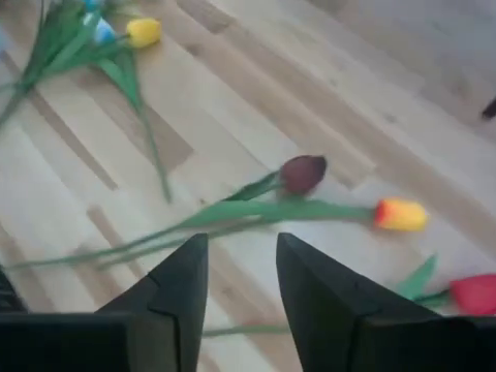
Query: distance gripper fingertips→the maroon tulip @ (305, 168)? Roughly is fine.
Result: around 23 centimeters
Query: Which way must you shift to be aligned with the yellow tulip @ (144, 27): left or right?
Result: left
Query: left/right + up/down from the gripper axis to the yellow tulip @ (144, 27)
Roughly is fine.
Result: 10 centimeters to the left; 10 centimeters up
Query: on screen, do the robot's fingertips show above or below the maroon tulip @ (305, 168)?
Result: below
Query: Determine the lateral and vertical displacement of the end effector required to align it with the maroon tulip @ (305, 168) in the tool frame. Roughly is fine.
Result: 8 centimeters to the right; 4 centimeters down
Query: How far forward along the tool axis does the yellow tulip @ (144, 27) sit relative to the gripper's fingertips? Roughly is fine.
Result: around 37 centimeters
